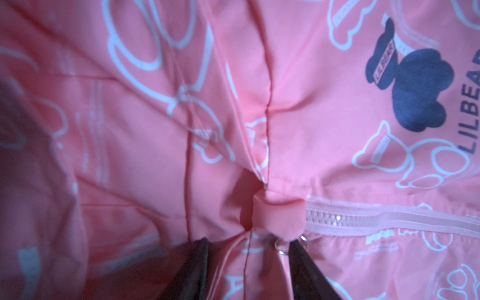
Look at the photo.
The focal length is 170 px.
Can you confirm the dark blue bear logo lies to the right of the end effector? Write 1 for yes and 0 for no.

1

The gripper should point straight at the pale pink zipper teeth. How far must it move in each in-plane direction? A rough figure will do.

5 centimeters right; 1 centimeter up.

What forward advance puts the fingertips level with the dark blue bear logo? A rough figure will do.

5 centimeters.

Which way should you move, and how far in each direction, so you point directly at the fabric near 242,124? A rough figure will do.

0 centimeters right; 6 centimeters up.

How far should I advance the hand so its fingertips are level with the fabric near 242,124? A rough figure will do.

1 centimeter.

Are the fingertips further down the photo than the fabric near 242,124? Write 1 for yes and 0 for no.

1.

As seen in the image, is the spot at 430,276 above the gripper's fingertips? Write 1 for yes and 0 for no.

0.

